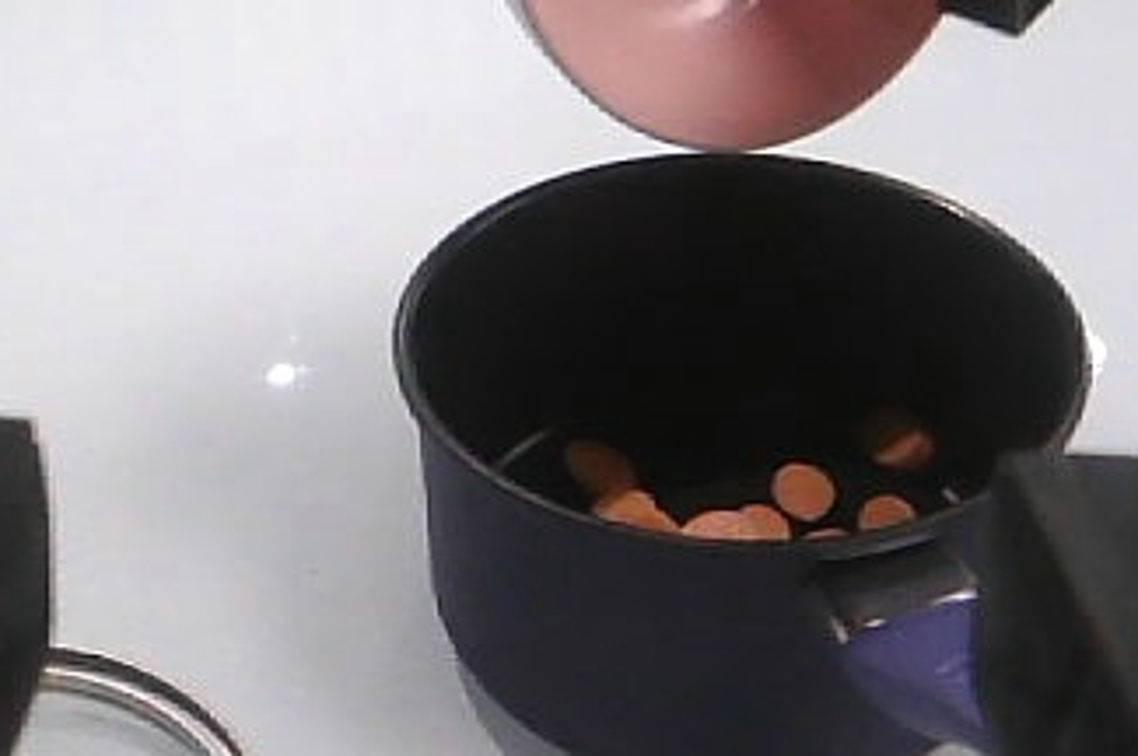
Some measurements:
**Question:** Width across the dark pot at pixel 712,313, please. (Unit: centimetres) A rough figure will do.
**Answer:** Roughly 15 cm.

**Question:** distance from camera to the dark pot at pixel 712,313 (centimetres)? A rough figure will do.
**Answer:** 52 cm, roughly.

